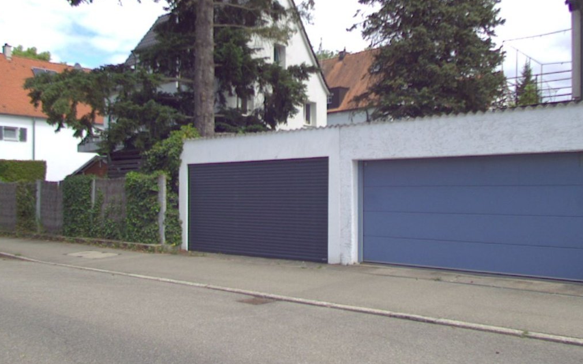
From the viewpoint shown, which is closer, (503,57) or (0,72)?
(503,57)

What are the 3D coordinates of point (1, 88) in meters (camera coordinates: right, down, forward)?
(-20.65, -6.46, 40.24)

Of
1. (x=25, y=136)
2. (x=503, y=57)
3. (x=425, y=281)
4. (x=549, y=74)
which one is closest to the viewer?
(x=425, y=281)

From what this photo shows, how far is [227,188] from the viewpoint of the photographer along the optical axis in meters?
14.8

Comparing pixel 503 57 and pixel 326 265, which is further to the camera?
pixel 503 57

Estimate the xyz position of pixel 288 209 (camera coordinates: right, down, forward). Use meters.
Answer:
(-0.08, 0.63, 13.49)

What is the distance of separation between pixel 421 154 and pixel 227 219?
5624 mm

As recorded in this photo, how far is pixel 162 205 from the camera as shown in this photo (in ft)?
51.0

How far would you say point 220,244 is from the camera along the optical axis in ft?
49.0

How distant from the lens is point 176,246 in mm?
15652

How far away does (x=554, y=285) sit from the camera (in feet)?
32.7

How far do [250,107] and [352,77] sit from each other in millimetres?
17548

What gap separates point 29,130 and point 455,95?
30.2 m

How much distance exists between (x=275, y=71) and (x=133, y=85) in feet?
16.4

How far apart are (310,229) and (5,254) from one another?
9.85 m

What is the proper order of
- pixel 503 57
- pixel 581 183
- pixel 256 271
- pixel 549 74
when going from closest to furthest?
pixel 581 183, pixel 256 271, pixel 549 74, pixel 503 57

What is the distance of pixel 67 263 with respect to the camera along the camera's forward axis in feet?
49.0

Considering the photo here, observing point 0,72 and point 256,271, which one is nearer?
point 256,271

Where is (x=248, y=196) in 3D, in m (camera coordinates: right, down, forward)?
(-1.09, 0.36, 14.36)

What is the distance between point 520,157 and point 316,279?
4335mm

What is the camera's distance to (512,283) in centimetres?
1027

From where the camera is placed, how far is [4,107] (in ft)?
129

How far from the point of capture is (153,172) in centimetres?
1742
